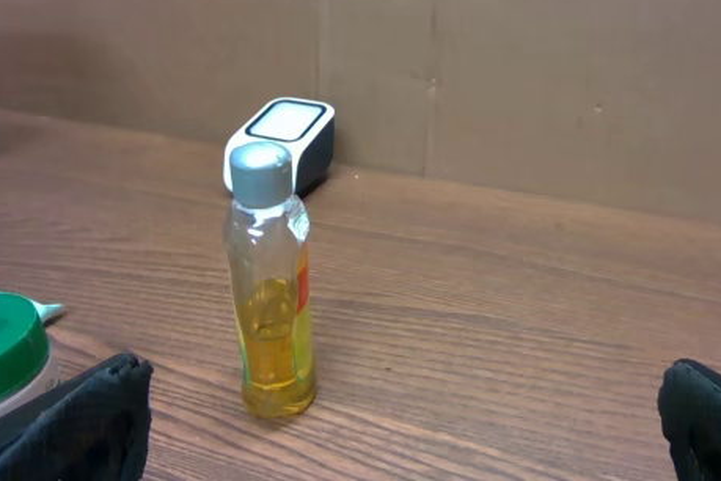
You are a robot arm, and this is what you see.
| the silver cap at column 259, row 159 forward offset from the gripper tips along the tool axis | 17 cm |
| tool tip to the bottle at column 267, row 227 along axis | 16 cm |
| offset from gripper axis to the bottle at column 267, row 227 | 8 cm to the left, 5 cm down |
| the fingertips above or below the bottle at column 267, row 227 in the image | below |
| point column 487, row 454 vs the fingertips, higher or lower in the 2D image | lower |
